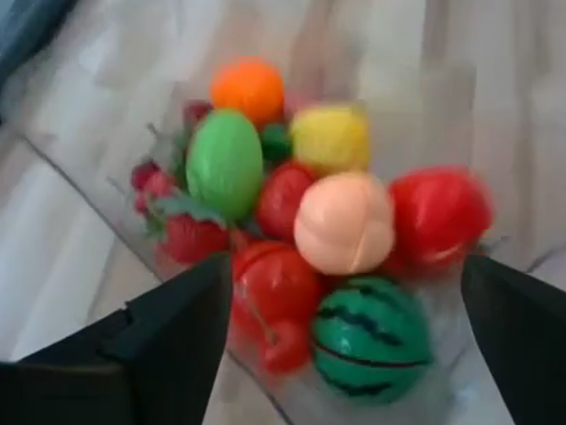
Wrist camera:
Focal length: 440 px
Prompt: Suppose someone rolled the red cherry at (285, 349) directly at the small red tomato at (443, 219). Would it head toward the left or right of the photo?
Response: Right.

Prompt: With x increasing toward the image's left edge, which of the red cherry at (285, 349) or the small red tomato at (443, 219) has the larger x?
Response: The red cherry.

Prompt: With scissors working down from the picture's top, which of the red cherry at (285, 349) or the small red tomato at (443, 219) do they reach first?
Response: The small red tomato.

Prompt: With a dark bar growing down from the image's top, would the red cherry at (285, 349) stay uncovered longer than the small red tomato at (443, 219)?
Response: Yes.

